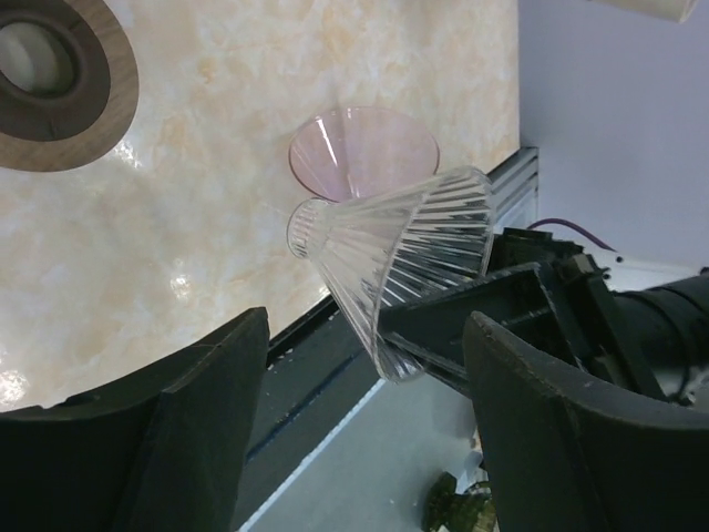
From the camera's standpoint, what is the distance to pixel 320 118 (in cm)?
36.0

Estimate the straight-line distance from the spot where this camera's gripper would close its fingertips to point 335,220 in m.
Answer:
0.068

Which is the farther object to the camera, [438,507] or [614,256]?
[438,507]

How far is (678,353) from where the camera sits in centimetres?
20.1

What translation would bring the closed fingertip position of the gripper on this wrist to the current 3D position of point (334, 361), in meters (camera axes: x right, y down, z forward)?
(-0.027, 0.075, 0.279)

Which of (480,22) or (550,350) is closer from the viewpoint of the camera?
(550,350)

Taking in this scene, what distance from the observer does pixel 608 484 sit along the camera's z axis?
0.061 metres

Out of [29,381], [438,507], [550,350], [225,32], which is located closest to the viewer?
[550,350]

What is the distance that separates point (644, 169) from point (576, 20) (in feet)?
0.807

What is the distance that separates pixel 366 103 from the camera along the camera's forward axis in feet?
1.312

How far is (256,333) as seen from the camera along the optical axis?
0.137 metres

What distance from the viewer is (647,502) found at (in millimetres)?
56

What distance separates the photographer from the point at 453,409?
67.3 cm

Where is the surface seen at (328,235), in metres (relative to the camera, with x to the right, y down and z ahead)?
(-0.015, -0.015, 0.202)

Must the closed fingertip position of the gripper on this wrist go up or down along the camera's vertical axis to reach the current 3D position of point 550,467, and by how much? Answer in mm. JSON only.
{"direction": "down", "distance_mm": 18}

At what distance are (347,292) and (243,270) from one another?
159mm

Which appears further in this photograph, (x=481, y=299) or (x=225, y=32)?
(x=225, y=32)

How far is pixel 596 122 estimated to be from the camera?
26.54 inches

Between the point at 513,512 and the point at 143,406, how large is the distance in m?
0.083

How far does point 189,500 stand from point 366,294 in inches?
4.44

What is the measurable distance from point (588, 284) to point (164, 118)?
0.253 metres

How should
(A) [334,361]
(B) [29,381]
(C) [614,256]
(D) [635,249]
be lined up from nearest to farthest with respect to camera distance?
(B) [29,381] → (A) [334,361] → (C) [614,256] → (D) [635,249]

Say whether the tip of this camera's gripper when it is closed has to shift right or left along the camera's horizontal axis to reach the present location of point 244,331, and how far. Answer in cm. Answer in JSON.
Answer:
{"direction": "left", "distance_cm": 3.4}

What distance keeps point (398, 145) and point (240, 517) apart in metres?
0.377

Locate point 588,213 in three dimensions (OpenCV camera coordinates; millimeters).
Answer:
(402, -94, 757)

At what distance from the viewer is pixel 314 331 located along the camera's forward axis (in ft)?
1.312

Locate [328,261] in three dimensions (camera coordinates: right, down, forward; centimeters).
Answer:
(-1.5, -0.3, 20.2)
